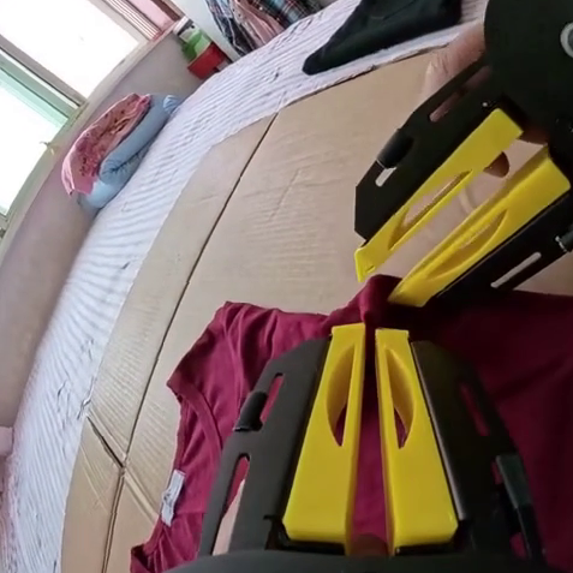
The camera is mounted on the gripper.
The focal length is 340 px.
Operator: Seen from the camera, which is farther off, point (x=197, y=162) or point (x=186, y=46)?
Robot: Point (x=186, y=46).
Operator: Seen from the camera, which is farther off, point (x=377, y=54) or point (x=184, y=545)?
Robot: Point (x=377, y=54).
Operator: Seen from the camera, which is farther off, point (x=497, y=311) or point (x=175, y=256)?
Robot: Point (x=175, y=256).
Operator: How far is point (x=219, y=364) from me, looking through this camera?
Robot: ~0.454 m.
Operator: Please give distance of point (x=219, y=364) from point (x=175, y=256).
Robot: ~0.395 m.
